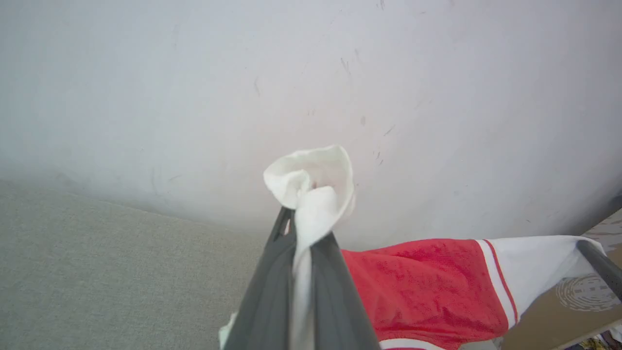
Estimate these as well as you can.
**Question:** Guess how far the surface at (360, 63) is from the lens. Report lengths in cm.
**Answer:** 39.5 centimeters

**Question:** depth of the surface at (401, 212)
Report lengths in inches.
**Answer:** 24.7 inches

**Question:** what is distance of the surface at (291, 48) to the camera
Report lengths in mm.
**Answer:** 371 millimeters

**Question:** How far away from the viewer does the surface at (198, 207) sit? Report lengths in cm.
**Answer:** 55.2 centimeters

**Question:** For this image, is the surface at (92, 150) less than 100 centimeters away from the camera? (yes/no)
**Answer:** yes

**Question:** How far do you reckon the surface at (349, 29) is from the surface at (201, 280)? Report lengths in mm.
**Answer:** 410 millimeters

